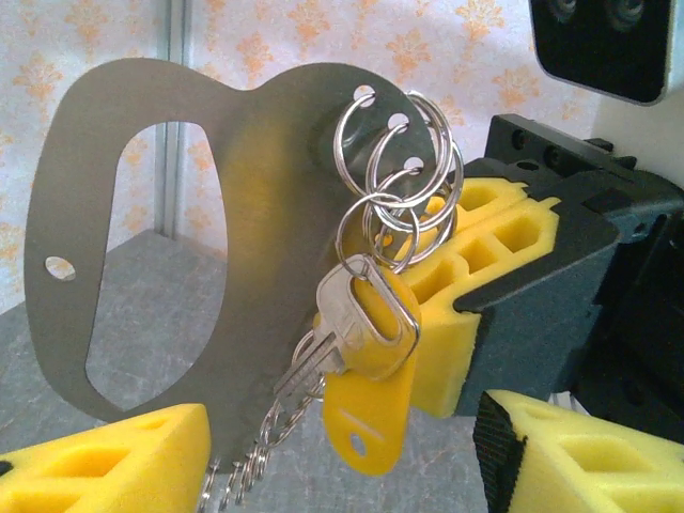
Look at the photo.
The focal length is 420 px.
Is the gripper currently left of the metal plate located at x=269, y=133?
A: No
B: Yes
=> A
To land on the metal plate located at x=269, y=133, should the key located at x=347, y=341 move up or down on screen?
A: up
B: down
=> A
